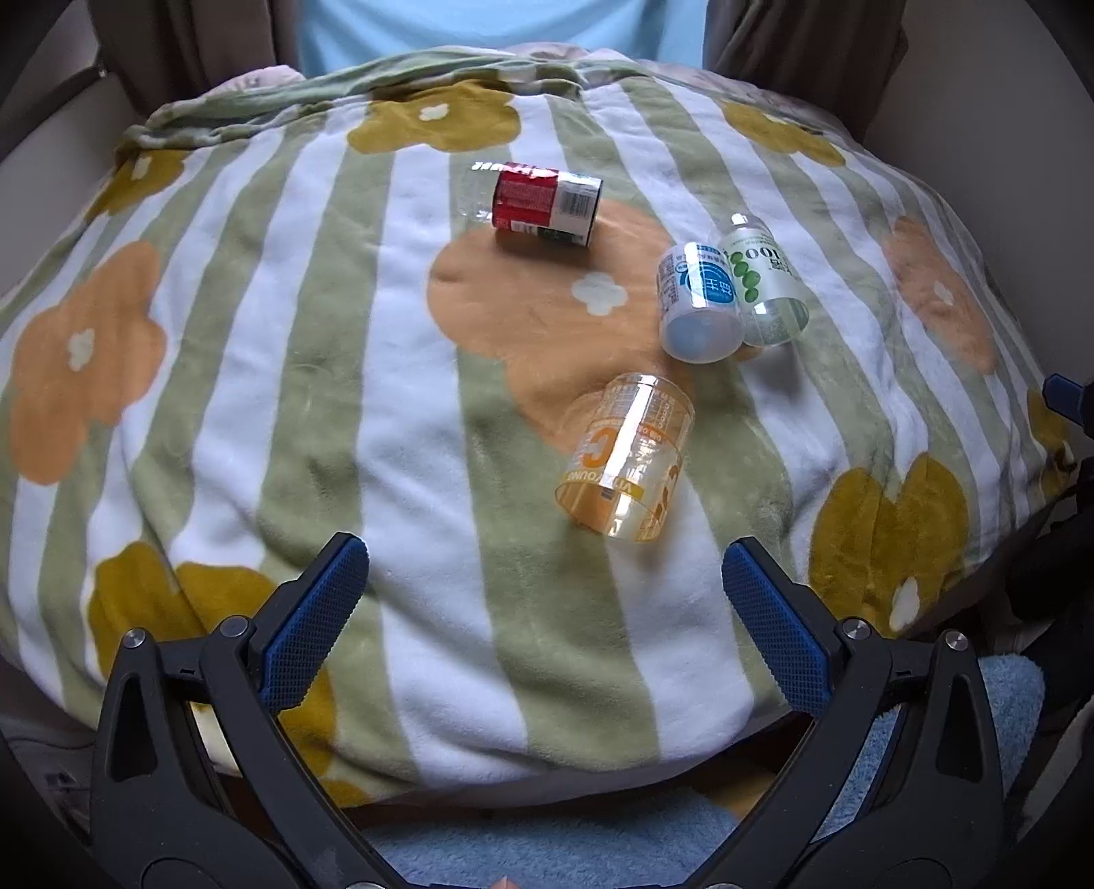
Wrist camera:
Prompt: If you crop this photo from the bottom edge upward, is the orange-labelled cup at (x=625, y=459) the last of the two to be cut away, compared with the blue-labelled cup at (x=697, y=301)?
Response: No

Prompt: If someone wrongly assumed the red-labelled cup at (x=543, y=202) and the orange-labelled cup at (x=625, y=459) were equally far from the camera, would they overestimate or underestimate how big the red-labelled cup at (x=543, y=202) is compared with the orange-labelled cup at (x=625, y=459)?
Response: Underestimate

Prompt: If the red-labelled cup at (x=543, y=202) and the green-labelled cup at (x=764, y=284) were accidentally swapped, on which side of the green-labelled cup at (x=764, y=284) would the red-labelled cup at (x=543, y=202) then be, right or left?
Response: Right

Prompt: Seen from the camera, does reaching the red-labelled cup at (x=543, y=202) from its left put the hand between the green-labelled cup at (x=764, y=284) and the red-labelled cup at (x=543, y=202)?
Response: No

